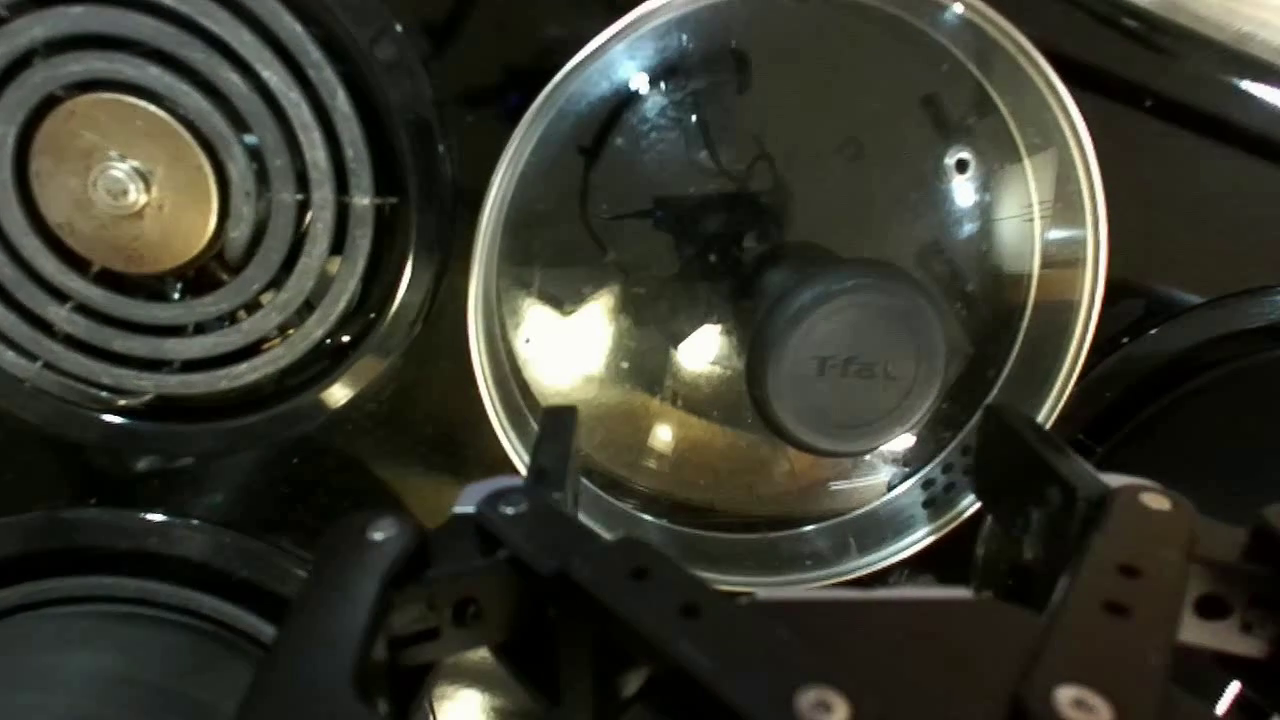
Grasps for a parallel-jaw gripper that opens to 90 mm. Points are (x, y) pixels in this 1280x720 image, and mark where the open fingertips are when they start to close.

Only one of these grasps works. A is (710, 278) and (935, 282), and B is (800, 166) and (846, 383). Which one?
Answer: A

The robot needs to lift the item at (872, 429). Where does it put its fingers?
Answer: [[724, 422], [912, 234]]

